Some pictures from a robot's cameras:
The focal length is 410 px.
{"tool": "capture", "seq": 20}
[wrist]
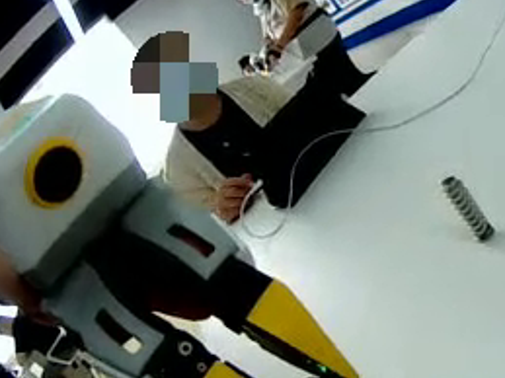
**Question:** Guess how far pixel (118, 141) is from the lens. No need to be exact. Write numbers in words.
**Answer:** seventeen centimetres

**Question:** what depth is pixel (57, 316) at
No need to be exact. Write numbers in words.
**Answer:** sixteen centimetres

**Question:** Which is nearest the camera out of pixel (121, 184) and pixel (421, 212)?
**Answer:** pixel (121, 184)

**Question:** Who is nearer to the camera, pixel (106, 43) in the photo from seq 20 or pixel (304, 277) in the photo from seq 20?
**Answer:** pixel (304, 277) in the photo from seq 20

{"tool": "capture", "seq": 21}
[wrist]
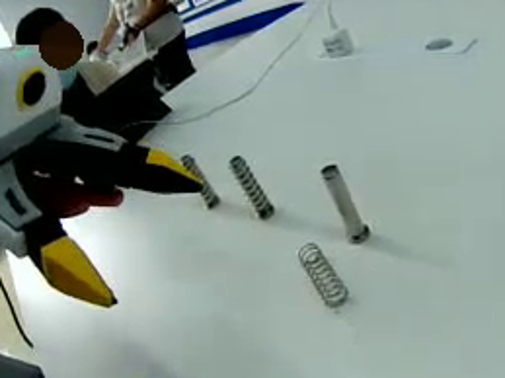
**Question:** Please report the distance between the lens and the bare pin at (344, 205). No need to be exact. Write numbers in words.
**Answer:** twenty-five centimetres

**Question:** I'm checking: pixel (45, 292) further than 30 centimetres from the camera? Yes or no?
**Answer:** yes

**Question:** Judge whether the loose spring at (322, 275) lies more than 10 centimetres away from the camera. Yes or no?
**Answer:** yes

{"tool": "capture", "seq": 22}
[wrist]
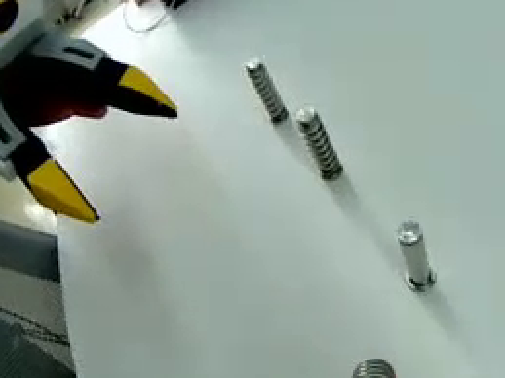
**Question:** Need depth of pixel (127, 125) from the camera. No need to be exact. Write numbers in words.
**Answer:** forty-three centimetres

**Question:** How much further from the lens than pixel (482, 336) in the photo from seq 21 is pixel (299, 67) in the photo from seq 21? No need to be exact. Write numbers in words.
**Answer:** forty-eight centimetres

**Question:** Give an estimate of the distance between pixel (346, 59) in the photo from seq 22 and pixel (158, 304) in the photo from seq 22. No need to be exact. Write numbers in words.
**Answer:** twenty-five centimetres

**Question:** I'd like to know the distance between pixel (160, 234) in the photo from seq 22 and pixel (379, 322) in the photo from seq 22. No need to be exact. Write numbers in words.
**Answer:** eighteen centimetres

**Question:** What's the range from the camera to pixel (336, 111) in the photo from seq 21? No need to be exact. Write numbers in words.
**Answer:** forty-five centimetres

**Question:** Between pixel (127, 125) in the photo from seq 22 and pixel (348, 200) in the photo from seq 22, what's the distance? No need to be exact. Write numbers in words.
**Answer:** twenty-eight centimetres

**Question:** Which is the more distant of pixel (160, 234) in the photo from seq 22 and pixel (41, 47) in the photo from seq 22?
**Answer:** pixel (160, 234) in the photo from seq 22

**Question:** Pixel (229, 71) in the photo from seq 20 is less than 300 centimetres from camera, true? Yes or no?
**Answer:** no

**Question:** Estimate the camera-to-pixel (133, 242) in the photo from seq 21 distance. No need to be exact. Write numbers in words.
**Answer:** forty-three centimetres

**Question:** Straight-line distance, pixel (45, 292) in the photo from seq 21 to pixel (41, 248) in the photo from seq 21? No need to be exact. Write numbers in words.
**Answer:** thirty-one centimetres

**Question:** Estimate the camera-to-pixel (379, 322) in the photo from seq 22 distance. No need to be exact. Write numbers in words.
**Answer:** twenty centimetres

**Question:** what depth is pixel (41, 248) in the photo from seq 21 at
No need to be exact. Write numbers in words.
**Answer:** twenty centimetres

